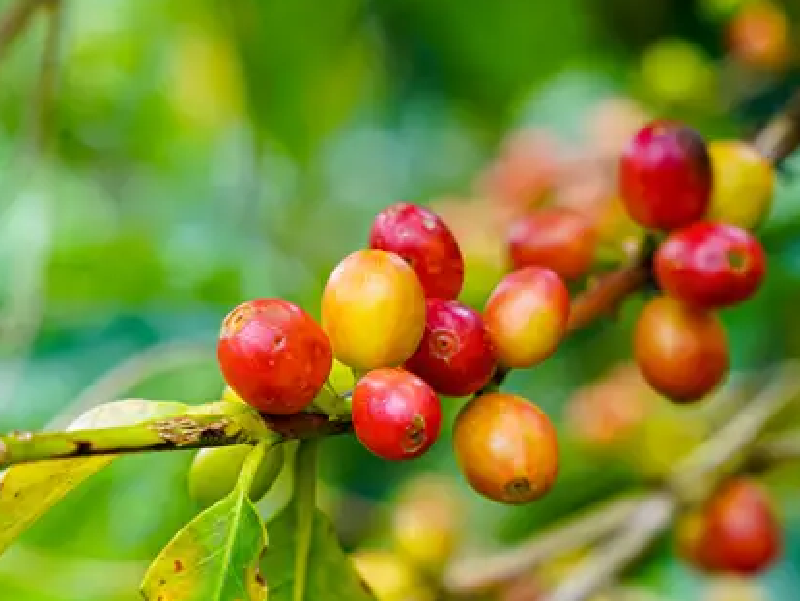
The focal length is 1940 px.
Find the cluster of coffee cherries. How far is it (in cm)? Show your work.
Pixel: (412, 354)
Edge pixels: (238, 308), (551, 424)
Size in the image = √((551 − 238)² + (424 − 308)²) = 334 px
Real size ≈ 4.1 cm
Distance from the camera = focal length × real size / size in the image = 1940 × 4.1 / 334 = 23.8 cm
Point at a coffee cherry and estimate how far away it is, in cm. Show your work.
Pixel: (373, 310)
Edge pixels: (371, 250), (375, 368)
Size in the image = √((375 − 371)² + (368 − 250)²) = 118 px
Real size ≈ 1.4 cm
Distance from the camera = focal length × real size / size in the image = 1940 × 1.4 / 118 = 23.0 cm
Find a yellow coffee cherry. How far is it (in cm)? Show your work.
Pixel: (741, 184)
Edge pixels: (731, 140), (748, 228)
Size in the image = √((748 − 731)² + (228 − 140)²) = 90 px
Real size ≈ 1.2 cm
Distance from the camera = focal length × real size / size in the image = 1940 × 1.2 / 90 = 25.9 cm
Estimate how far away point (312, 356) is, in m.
0.23
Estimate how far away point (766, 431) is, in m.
0.35
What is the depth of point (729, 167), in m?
0.27
